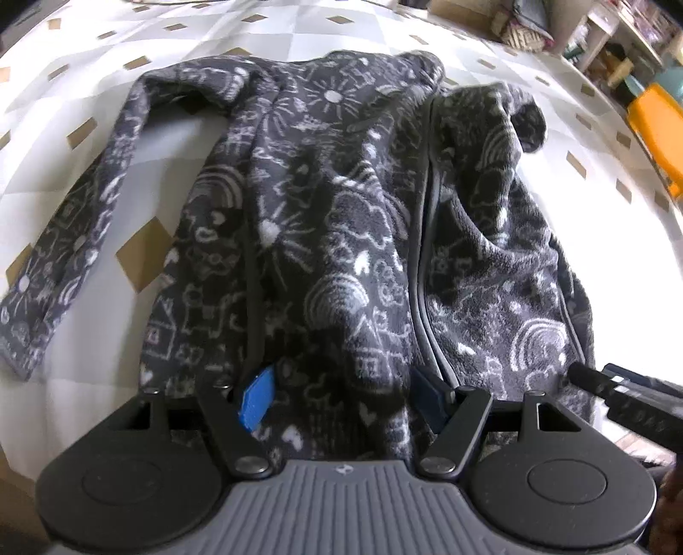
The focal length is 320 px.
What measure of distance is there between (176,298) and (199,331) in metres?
0.03

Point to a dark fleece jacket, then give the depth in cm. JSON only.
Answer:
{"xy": [341, 205], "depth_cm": 15.5}

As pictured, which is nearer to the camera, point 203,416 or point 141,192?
point 203,416

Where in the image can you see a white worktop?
(51,98)

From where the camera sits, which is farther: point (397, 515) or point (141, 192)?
point (141, 192)

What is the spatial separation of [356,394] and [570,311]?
18.5 centimetres

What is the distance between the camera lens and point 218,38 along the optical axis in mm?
391

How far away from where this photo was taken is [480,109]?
0.20 metres

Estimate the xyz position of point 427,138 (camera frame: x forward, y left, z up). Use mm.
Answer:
(212, -62, 118)

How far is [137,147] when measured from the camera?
0.22 meters

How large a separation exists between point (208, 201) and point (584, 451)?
0.21 metres

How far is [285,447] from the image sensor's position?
138 mm

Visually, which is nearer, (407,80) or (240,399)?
(240,399)

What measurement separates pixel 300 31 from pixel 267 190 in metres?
0.48

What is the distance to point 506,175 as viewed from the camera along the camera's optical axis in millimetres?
183

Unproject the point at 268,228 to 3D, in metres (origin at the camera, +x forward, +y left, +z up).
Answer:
(0.158, 0.038, 0.035)

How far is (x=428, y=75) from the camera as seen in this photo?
0.28 meters

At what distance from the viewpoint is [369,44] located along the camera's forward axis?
43.4 cm

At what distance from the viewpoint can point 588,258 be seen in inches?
10.98
